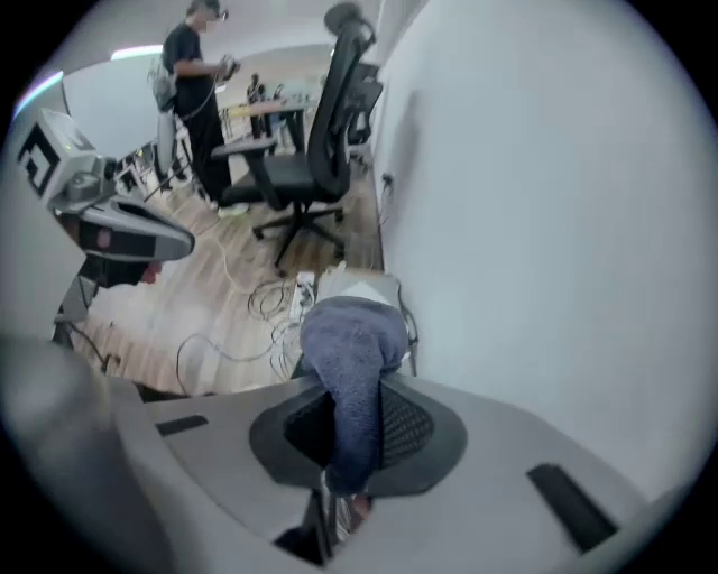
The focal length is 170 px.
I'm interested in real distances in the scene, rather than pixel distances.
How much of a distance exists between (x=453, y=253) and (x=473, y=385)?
0.781 ft

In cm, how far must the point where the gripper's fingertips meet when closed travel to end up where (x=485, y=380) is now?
22.2

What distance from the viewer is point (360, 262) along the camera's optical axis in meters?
1.000

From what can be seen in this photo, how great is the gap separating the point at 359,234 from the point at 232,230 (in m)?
0.993

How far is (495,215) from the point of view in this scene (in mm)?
198

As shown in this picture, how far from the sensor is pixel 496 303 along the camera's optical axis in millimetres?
198

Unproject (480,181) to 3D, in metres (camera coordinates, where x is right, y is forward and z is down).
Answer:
(0.193, 0.219, -0.173)

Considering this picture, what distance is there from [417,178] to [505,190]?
386 millimetres

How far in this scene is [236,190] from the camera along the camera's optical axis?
57.5 cm

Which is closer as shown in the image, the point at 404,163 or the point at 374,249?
the point at 404,163

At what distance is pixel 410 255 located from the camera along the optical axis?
0.553 meters

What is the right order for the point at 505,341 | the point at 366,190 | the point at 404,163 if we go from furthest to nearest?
1. the point at 366,190
2. the point at 404,163
3. the point at 505,341

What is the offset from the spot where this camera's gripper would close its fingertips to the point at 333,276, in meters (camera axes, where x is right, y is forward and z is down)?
(-0.074, 0.358, -0.080)

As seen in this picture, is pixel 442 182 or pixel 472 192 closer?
pixel 472 192

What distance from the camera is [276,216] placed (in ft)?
3.969

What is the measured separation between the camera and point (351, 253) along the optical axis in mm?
1041

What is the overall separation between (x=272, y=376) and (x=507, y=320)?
0.803 metres

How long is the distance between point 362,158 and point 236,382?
2.589 meters

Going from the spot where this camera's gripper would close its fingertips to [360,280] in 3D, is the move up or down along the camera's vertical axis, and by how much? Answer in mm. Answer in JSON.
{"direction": "up", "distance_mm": 68}

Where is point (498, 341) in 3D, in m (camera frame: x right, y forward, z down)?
(0.183, 0.187, 0.075)

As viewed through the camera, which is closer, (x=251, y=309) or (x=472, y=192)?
(x=472, y=192)

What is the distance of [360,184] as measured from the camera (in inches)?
64.56

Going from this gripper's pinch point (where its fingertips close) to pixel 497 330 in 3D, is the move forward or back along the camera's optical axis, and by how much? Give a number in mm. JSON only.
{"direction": "forward", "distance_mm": 85}

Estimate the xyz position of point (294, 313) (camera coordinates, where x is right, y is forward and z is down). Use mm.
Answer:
(-271, 639, 108)

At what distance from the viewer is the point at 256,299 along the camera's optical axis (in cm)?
80.8

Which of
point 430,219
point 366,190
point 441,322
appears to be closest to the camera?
point 441,322

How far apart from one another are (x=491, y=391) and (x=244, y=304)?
1.012 metres
